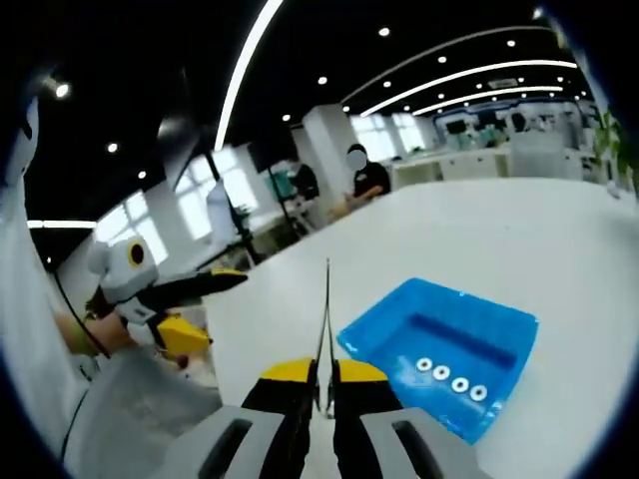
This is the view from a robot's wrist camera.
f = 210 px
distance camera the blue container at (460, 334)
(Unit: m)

about 0.187 m

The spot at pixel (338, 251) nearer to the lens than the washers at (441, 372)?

no

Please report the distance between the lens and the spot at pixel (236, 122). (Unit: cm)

about 296.3 cm

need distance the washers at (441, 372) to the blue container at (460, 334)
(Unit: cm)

about 5.2 cm

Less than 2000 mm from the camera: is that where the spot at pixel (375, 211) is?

yes

